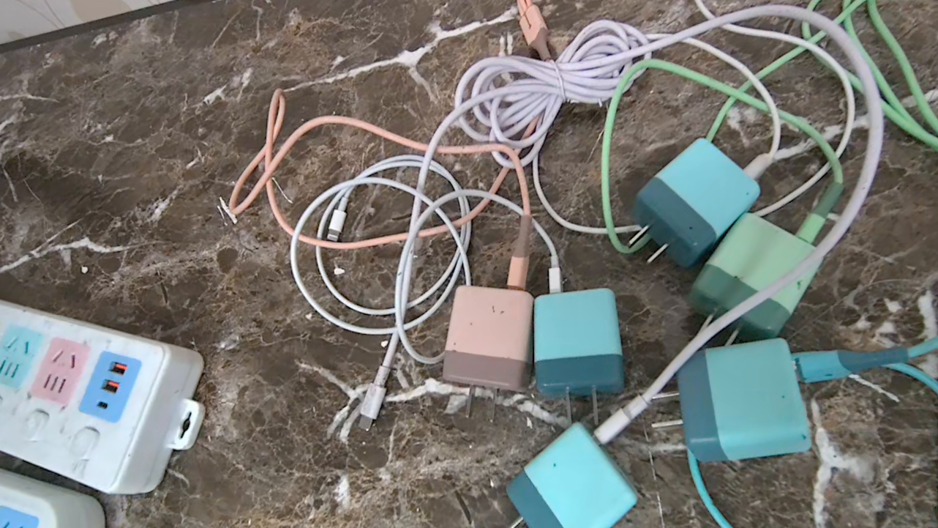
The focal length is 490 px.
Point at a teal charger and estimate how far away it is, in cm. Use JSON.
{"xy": [578, 353], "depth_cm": 23.0}
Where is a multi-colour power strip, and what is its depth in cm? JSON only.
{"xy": [66, 392], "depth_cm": 28.9}
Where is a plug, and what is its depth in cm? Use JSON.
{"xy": [568, 493], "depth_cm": 21.1}
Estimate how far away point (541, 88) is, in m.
0.282
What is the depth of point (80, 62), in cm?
42.6
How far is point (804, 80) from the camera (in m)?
0.271
